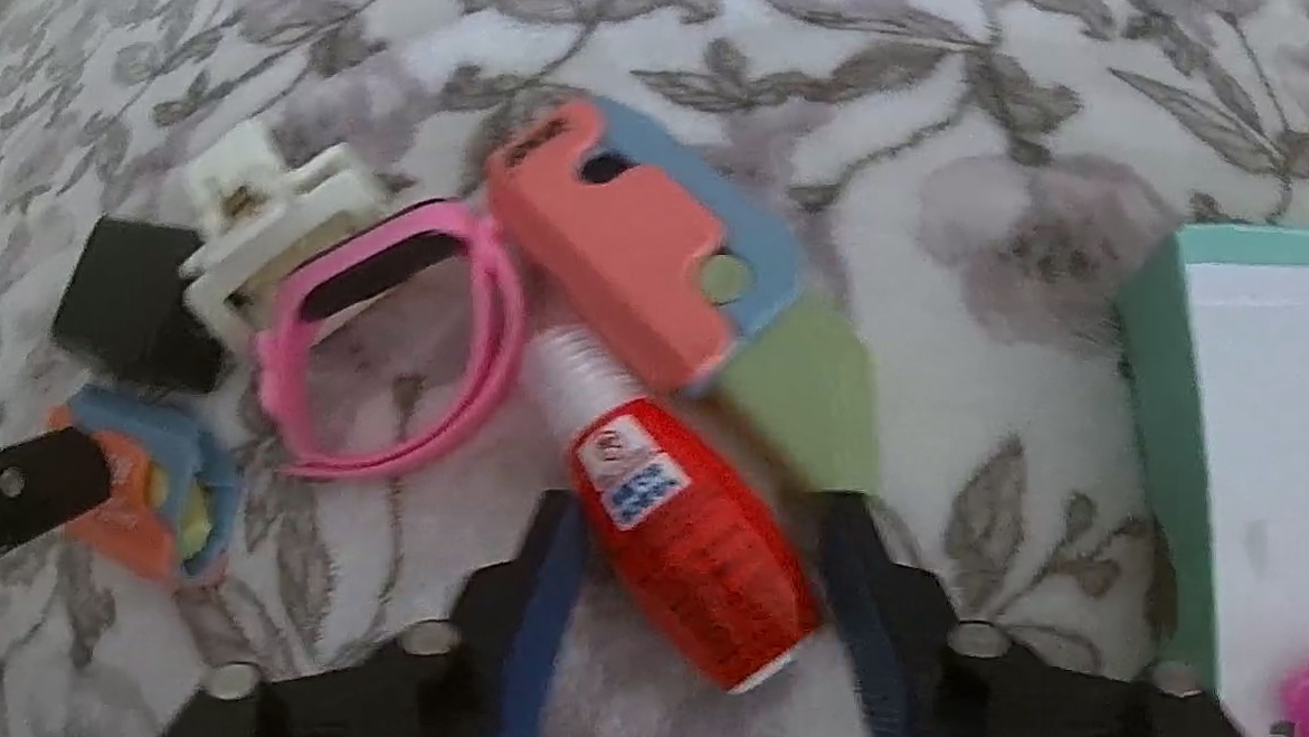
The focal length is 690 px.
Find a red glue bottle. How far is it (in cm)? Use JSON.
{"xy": [704, 556], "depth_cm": 10.8}
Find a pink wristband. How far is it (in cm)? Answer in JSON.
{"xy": [381, 258], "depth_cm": 13.1}
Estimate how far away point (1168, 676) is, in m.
0.062
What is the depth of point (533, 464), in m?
0.137
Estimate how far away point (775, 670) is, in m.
0.116
